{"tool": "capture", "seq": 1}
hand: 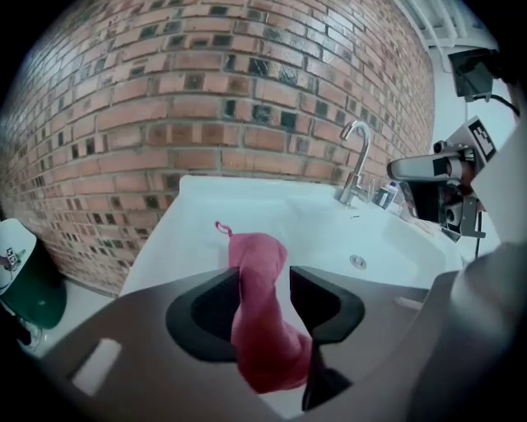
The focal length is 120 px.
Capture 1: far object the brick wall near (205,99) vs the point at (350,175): point at (350,175)
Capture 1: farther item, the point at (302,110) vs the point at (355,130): point at (355,130)
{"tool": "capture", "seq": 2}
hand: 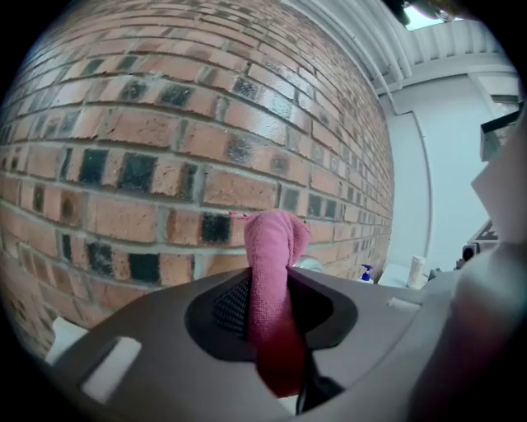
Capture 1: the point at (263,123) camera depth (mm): 275
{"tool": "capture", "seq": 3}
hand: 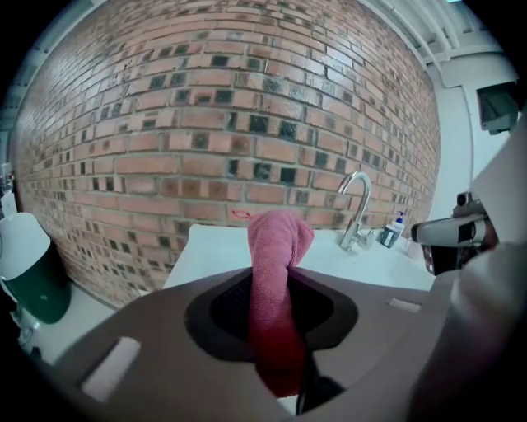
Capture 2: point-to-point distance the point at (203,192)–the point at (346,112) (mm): 552
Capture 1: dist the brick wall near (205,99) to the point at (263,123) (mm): 147
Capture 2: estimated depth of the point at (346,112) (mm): 347
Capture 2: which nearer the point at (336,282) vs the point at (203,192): point at (336,282)
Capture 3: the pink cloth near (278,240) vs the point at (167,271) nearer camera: pink cloth near (278,240)
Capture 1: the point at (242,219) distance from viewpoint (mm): 269
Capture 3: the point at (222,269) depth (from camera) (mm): 269
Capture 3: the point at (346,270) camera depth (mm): 304
